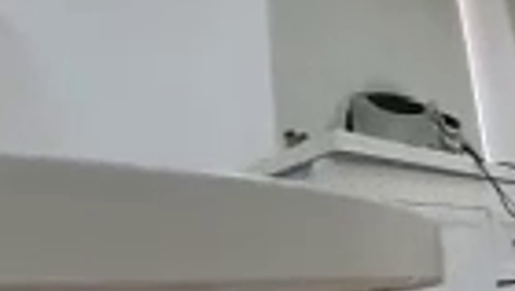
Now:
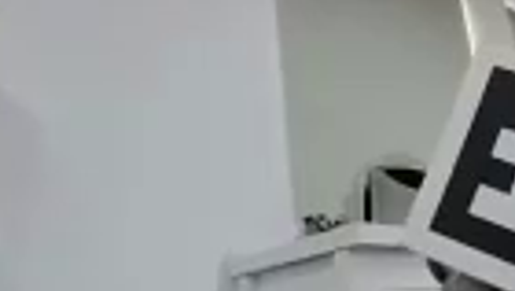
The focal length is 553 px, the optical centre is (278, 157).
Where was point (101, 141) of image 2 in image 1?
[87, 61]
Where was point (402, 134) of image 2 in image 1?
[387, 74]
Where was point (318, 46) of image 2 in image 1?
out of view
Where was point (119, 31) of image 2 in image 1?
out of view
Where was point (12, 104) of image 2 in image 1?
[1, 22]
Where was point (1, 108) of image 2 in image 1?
out of view
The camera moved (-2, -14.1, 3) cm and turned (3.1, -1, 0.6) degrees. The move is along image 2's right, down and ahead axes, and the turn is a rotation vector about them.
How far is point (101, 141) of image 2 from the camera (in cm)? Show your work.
Same point in image 1: (87, 61)
Lens distortion: too large to triangulate
Estimated depth ~ 150.6 cm
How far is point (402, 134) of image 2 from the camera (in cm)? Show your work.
Same point in image 1: (387, 74)
Lens distortion: small
With the camera's turn undone = (387, 74) rotated by (-3.1, 1, -0.6) degrees = (396, 103)
Disparity in y = 103 - 134 = -31 px
Pixels from centre = 103 - 157 = -54 px
Depth = (focal length * move down - pixels from centre * move ahead) / disparity = (553 * (-14.1) - (-54) * 3) / (-31) = (-7797.3 - (-162)) / (-31) = -7635.3 / (-31) = 246.3 cm
